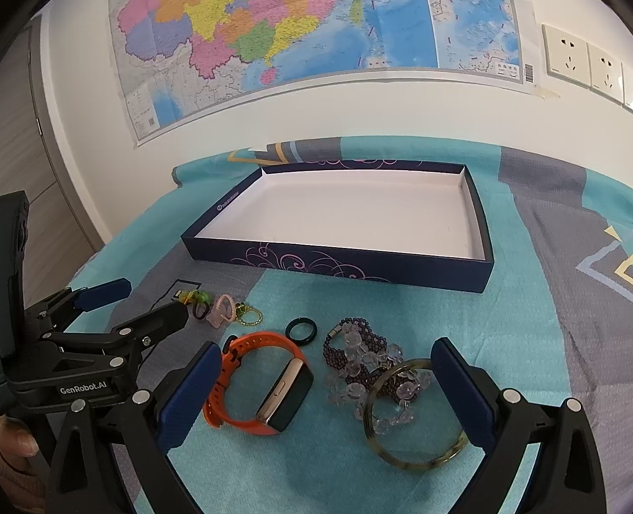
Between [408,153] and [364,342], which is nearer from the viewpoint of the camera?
[364,342]

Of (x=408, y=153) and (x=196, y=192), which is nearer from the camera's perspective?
(x=408, y=153)

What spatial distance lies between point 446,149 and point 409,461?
14.88 inches

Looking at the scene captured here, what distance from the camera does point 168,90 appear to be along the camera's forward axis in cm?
43.6

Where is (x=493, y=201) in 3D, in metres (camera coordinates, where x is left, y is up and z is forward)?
(-0.207, 0.068, 0.248)

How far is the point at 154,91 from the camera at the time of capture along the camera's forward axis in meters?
0.446

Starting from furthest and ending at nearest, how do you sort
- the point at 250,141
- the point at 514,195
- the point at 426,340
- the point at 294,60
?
the point at 250,141, the point at 294,60, the point at 514,195, the point at 426,340

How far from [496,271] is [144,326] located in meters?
0.252

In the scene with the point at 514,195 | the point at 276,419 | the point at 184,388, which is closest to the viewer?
the point at 184,388

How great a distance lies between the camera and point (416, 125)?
0.337m

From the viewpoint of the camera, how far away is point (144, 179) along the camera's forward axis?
2.187 ft

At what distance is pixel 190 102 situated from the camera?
44.4 centimetres

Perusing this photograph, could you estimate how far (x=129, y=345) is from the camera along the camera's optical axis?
0.316 ft

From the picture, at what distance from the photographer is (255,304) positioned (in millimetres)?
203

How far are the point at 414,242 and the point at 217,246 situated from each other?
18.6 centimetres

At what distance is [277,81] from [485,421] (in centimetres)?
48.6

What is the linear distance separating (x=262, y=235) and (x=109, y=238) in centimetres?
134.6

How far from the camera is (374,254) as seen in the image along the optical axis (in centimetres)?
17.7

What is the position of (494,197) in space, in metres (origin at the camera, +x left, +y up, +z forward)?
(-0.215, 0.076, 0.253)

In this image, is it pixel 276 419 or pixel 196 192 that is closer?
pixel 276 419

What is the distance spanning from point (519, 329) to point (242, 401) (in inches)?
7.50

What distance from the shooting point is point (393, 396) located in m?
0.119

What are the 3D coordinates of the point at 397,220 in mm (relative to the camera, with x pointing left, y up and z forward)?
(-82, 38, 251)
